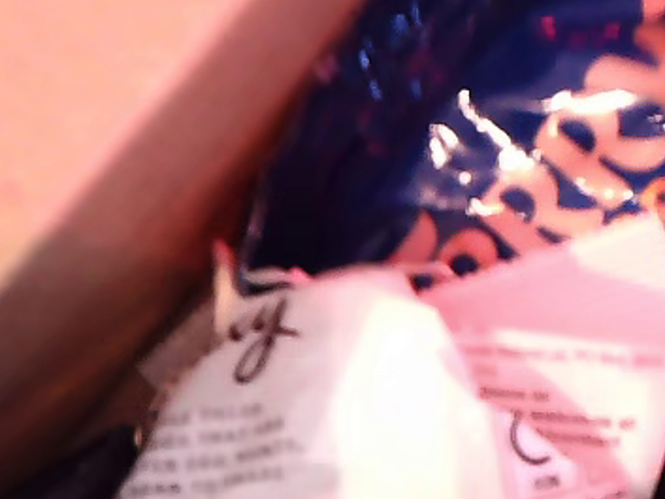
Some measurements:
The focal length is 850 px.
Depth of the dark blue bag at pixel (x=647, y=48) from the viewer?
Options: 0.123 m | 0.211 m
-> 0.123 m
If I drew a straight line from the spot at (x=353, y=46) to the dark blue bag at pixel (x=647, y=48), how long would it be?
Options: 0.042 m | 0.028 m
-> 0.042 m
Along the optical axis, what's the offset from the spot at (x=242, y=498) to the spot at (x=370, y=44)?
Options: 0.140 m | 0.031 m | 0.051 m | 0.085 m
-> 0.031 m
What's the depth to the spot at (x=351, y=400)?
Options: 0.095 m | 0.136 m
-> 0.095 m
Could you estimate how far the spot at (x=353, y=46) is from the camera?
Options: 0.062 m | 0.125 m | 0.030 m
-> 0.125 m
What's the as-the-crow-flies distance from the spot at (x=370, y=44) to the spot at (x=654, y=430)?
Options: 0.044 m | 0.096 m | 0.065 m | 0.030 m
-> 0.065 m
